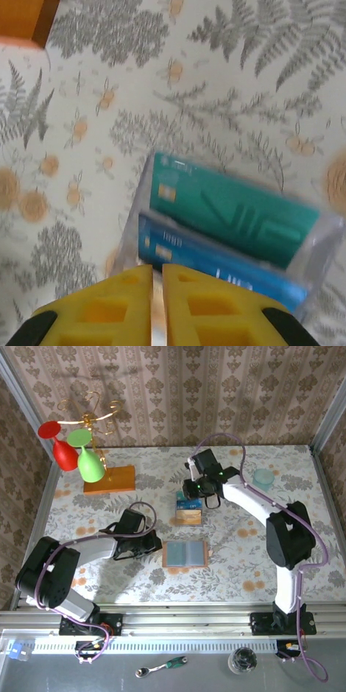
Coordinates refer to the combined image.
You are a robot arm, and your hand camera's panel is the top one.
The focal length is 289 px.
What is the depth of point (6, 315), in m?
0.252
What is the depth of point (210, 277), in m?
0.079
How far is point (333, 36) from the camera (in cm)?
19.7
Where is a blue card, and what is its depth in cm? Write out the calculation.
Location: (211, 261)
Opposite edges: (138, 237), (299, 306)
Apparent span = sqrt((299 - 138)**2 + (306 - 237)**2) = 175 px
True span ~ 9.4 cm
Depth = focal length * true span / apparent span = 289 * 9.4 / 175 = 15.5 cm
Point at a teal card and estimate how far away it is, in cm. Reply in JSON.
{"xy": [240, 210], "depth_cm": 14.9}
